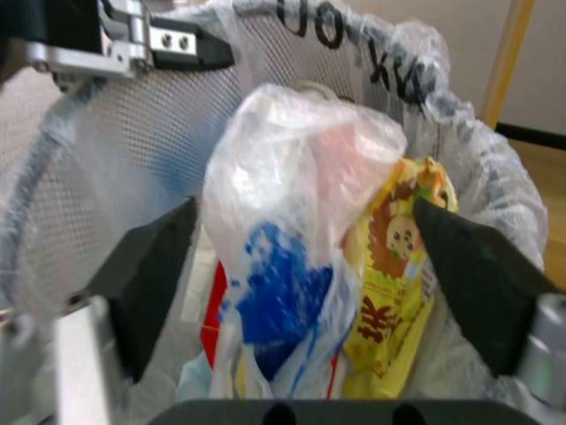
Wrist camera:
Need depth of pixel column 459, row 146 from the camera. -> 15.5 cm
Need depth of pixel column 507, row 267 from the camera. -> 8.1 cm
Need depth of pixel column 285, row 56 from the camera. -> 19.2 cm
Need depth of pixel column 503, row 172 from the camera. -> 13.7 cm
Need depth of pixel column 477, row 98 from the camera. -> 103.5 cm
Need depth of pixel column 123, row 45 from the camera. -> 14.3 cm
